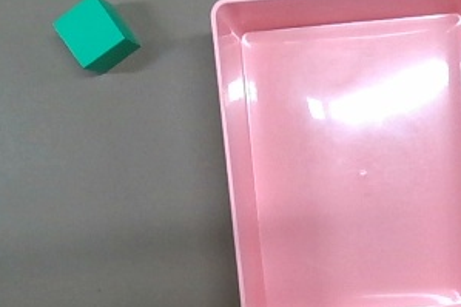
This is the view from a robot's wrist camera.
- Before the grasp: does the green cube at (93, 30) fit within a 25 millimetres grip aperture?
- no
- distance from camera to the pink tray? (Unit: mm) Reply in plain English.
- Close to 592 millimetres.
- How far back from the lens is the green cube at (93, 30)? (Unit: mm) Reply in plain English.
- The camera is 538 millimetres from the green cube at (93, 30).
